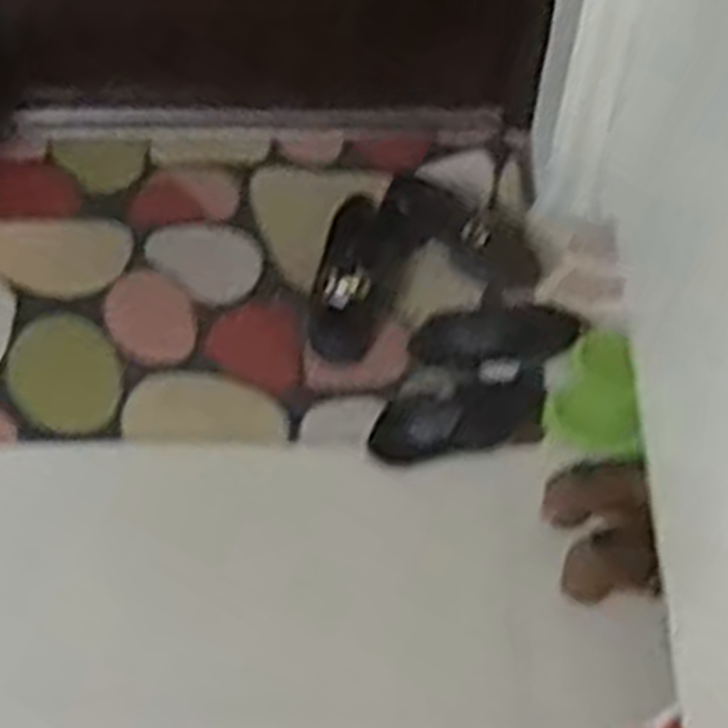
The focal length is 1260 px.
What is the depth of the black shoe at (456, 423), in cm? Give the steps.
Edge pixels: (366, 442), (543, 401)
Physical size across the line of sight ≈ 23.9 cm
Apparent size = √((543 - 366)² + (442 - 401)²) = 182 px
Depth = focal length × physical size / apparent size = 1260 × 23.9 / 182 = 165.5 cm
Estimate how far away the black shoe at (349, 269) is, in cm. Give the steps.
Edge pixels: (374, 200), (329, 363)
Physical size across the line of sight ≈ 23.8 cm
Apparent size = √((374 - 329)² + (363 - 200)²) = 169 px
Depth = focal length × physical size / apparent size = 1260 × 23.8 / 169 = 177.4 cm
